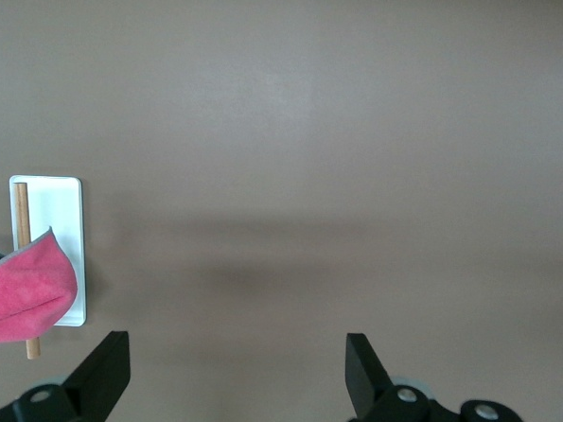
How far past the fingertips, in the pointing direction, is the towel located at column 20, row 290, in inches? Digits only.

10.9

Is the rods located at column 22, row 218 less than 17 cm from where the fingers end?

No

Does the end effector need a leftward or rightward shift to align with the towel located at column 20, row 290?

left

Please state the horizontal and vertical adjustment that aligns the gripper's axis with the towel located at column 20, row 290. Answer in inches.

left: 11.4, then down: 2.9

